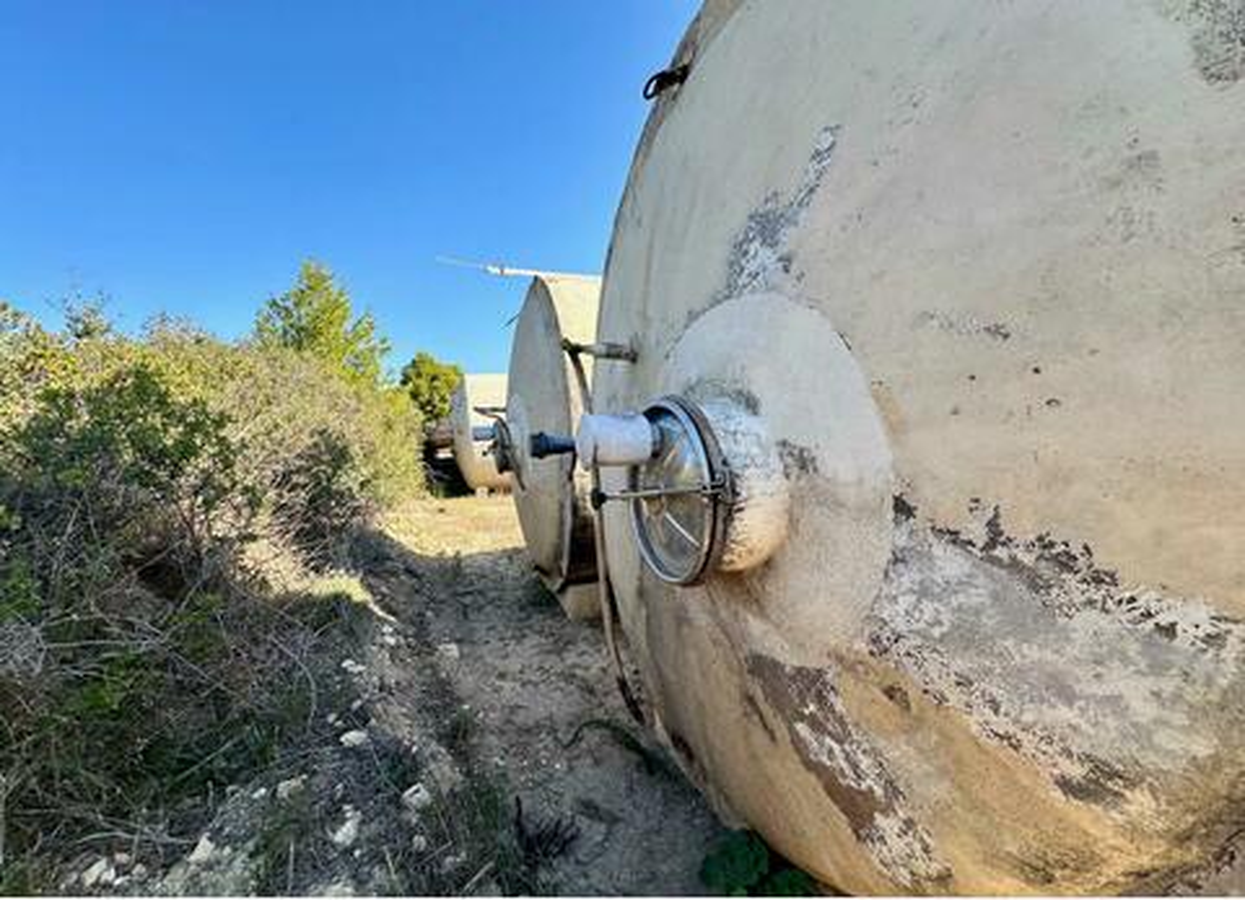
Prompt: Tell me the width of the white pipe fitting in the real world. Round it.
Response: Approximately 0.1 m.

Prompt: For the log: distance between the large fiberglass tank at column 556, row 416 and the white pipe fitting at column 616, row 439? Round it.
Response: Approximately 2.5 m.

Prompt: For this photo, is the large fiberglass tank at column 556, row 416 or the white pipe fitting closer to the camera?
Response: The white pipe fitting.

